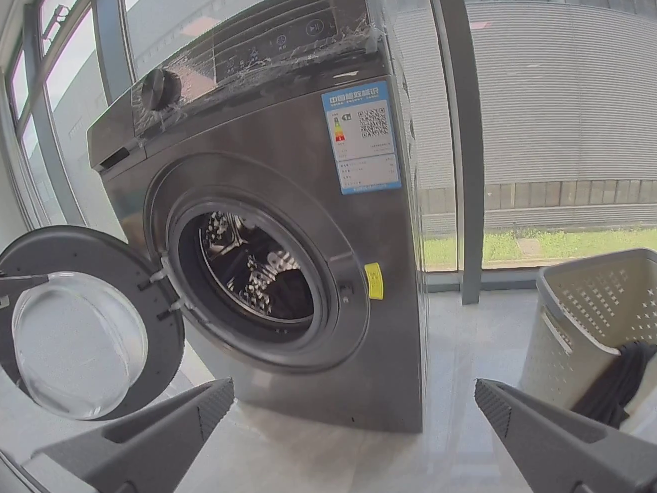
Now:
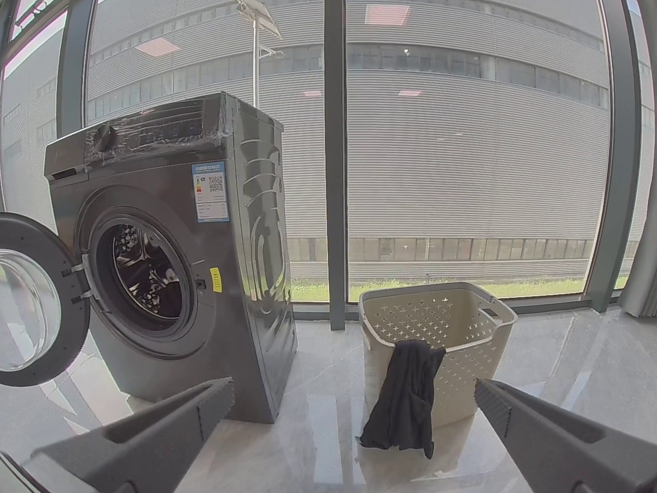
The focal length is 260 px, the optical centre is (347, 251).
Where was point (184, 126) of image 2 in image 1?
[298, 29]
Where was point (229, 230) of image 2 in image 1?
[402, 200]
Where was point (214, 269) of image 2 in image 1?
[371, 267]
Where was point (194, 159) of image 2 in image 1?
[327, 84]
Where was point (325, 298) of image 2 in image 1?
[452, 264]
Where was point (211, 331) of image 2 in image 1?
[360, 345]
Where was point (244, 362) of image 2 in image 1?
[402, 378]
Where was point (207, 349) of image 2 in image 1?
[351, 365]
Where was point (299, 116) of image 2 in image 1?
[403, 43]
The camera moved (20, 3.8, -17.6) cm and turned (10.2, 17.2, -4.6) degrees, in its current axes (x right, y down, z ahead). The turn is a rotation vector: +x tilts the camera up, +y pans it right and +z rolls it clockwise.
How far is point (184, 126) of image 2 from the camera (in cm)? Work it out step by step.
In image 1: (298, 29)
Lens distortion: too large to triangulate
Depth ≈ 40.2 cm
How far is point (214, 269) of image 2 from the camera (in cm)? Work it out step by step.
In image 1: (371, 267)
Lens distortion: too large to triangulate
Depth ≈ 49.3 cm
